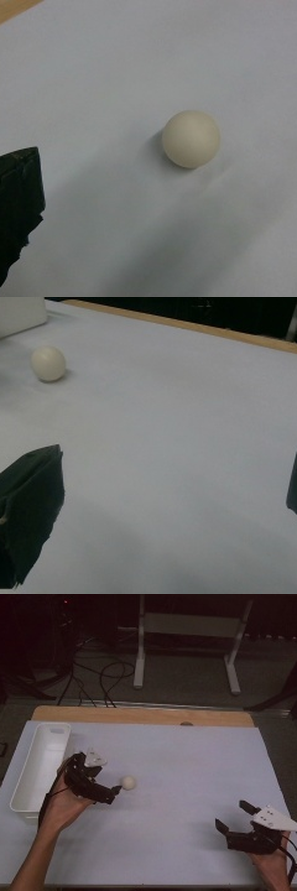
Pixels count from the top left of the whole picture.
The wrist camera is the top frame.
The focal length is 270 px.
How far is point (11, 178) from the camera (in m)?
0.071
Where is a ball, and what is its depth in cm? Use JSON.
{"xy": [191, 140], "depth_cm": 17.4}
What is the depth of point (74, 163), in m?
0.206
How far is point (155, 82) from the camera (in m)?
0.240
